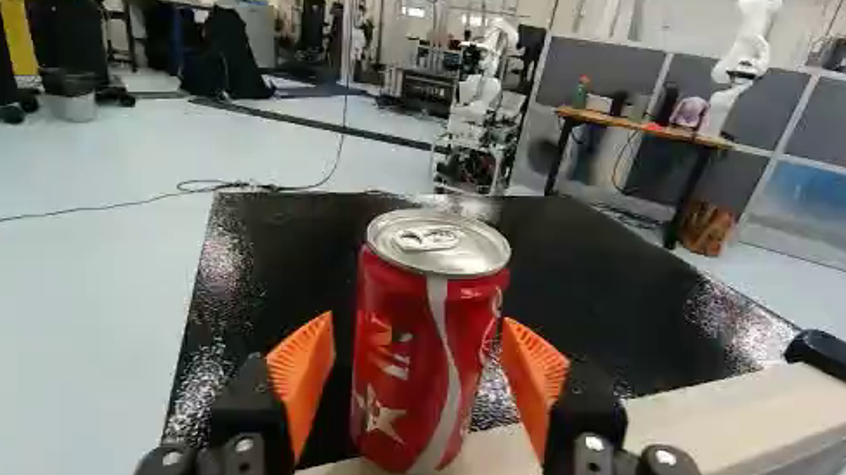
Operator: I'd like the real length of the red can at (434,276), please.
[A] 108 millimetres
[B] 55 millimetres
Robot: [A]
